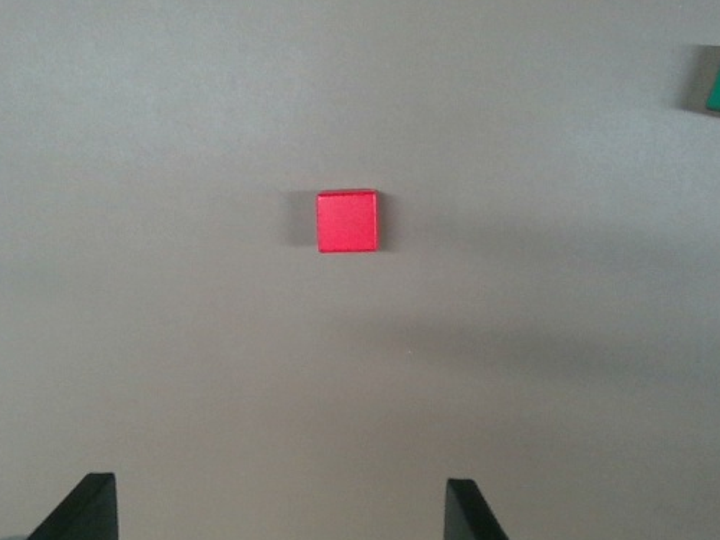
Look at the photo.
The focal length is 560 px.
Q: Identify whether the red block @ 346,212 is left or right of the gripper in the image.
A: right
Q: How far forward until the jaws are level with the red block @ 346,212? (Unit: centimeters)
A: 31.1 cm
